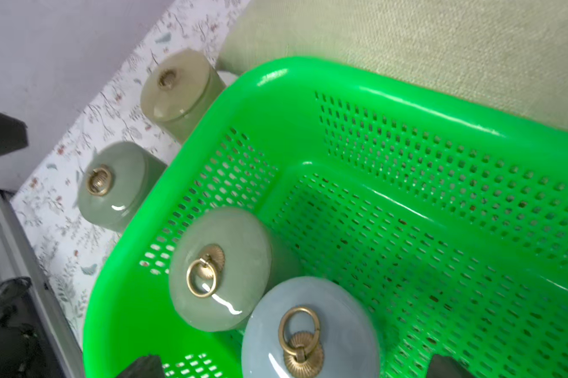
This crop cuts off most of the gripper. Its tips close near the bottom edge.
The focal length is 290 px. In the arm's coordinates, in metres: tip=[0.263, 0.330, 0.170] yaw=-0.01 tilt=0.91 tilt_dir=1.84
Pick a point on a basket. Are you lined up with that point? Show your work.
Basket: at (512, 242)
Spot straight below the gripper: (336, 363)
Error right in the picture ≈ 0.114 m
Error up in the picture ≈ 0.071 m
Picture right, in the arm's axes = (cos(yaw), sin(yaw)) = (cos(-0.01), sin(-0.01)) = (1.000, -0.010)
Picture up, in the arm's axes = (-sin(yaw), cos(yaw)) = (0.010, 1.000)
Move = error right × picture right + error up × picture up = 0.114 × (1.000, -0.010) + 0.071 × (0.010, 1.000) = (0.115, 0.070) m
New position = tip + move = (0.263, 0.330) + (0.115, 0.070) = (0.378, 0.400) m
Length of the move = √(0.115² + 0.070²) = 0.135 m
Lined up (within 0.02 m)? 0.135 ≥ 0.02, so no
